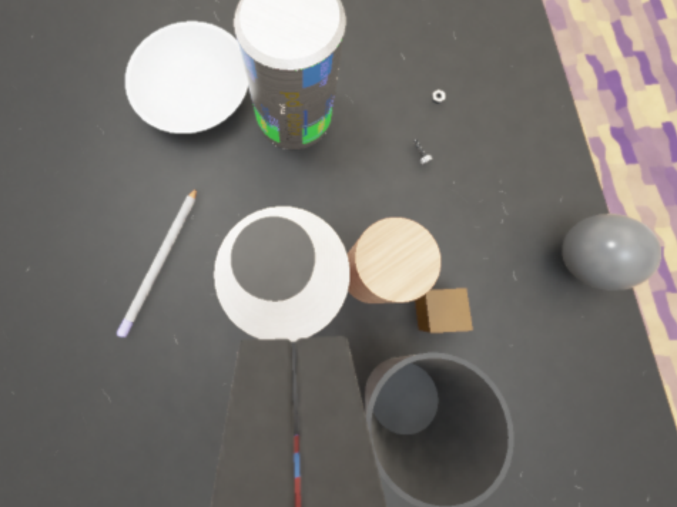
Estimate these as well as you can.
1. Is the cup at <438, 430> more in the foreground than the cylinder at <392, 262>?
nope
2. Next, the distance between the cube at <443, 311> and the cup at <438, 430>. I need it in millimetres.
84 mm
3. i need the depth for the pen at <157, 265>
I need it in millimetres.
295 mm
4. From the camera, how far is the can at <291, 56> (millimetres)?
207 mm
